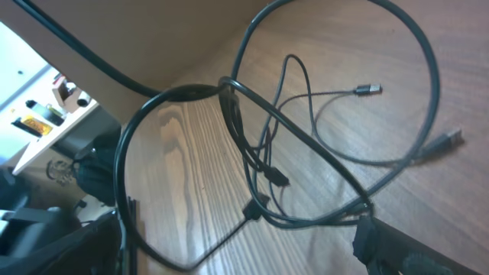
> Along the gripper's forward direction, how far do the fingertips have left to the small plug at 372,88 in meters?
0.267 metres
> Tell me which way, left or right, the TCP should go for the small plug at 372,88.
Right
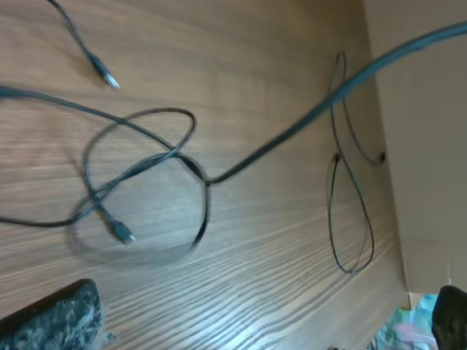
> Along the gripper's forward direction, how far do the fingertips have left to the small plug at 123,234 in meters?
0.190 metres
> Tell me which way, left or right, the TCP should go for the small plug at 123,234.
Left
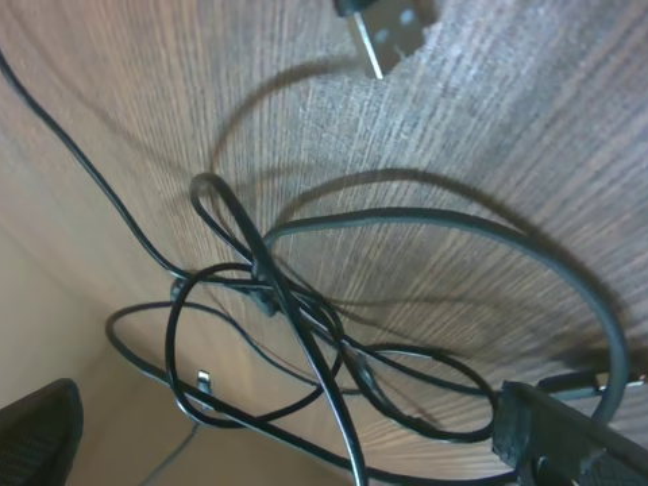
> Along the gripper's forward direction, how far do the fingertips have left to the plug at 385,26 in meters?
0.018 metres
> Tell me which way, left or right, the TCP should go for the plug at 385,26.
Right
